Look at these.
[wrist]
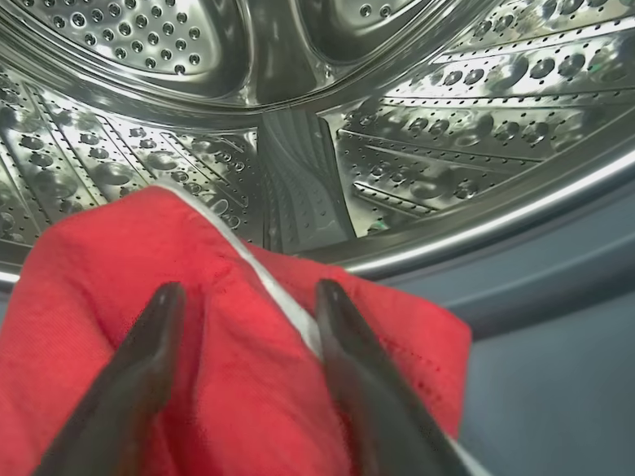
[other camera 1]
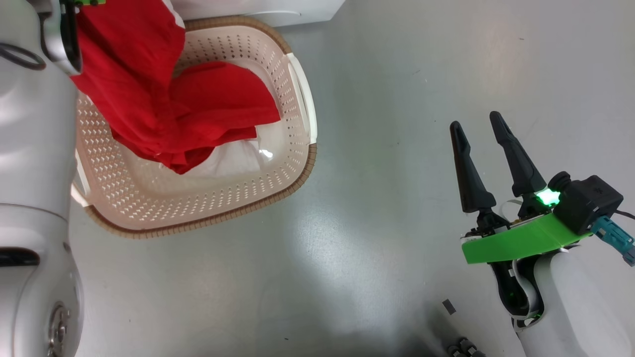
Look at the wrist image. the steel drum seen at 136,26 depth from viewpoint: 0.283 meters.
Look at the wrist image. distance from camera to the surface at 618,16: 0.230 meters.
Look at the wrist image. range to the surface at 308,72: 0.329 meters.
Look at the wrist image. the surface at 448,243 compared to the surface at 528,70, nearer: The surface at 448,243.
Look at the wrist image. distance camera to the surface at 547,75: 0.250 meters.
